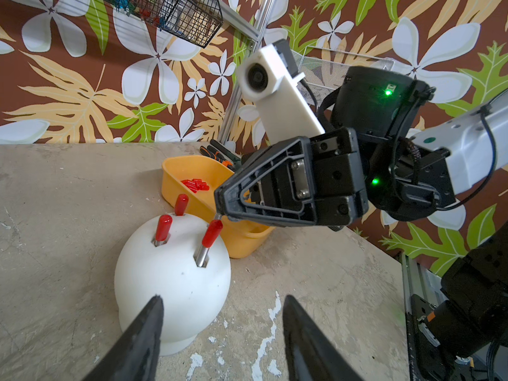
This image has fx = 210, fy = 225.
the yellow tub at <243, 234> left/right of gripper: right
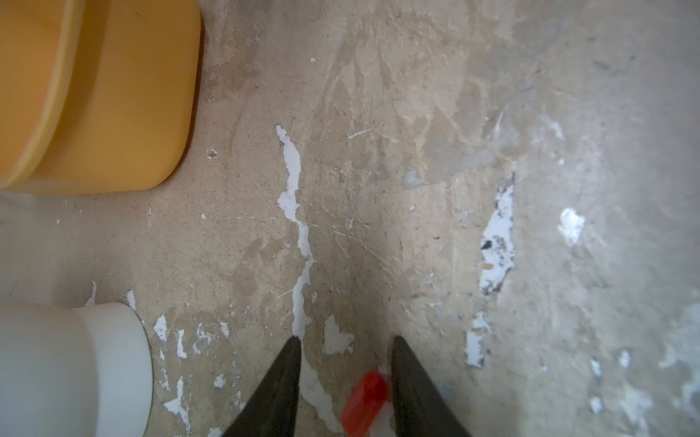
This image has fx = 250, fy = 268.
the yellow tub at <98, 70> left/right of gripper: left
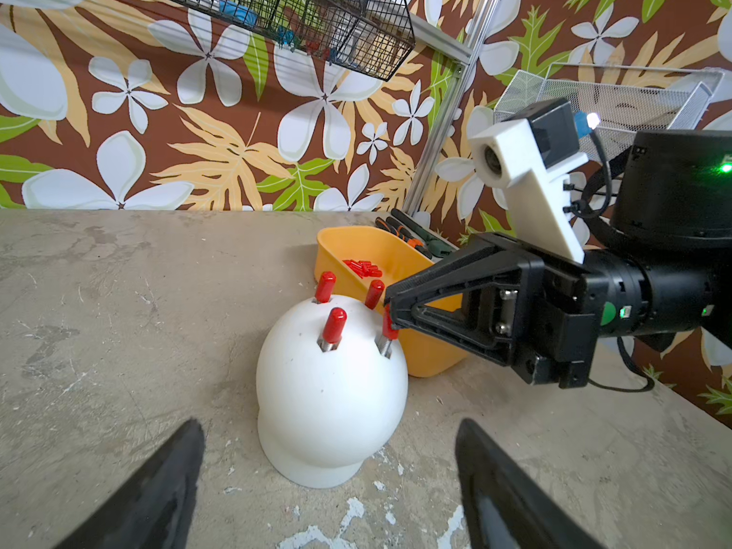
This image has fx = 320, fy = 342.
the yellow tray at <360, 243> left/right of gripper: right
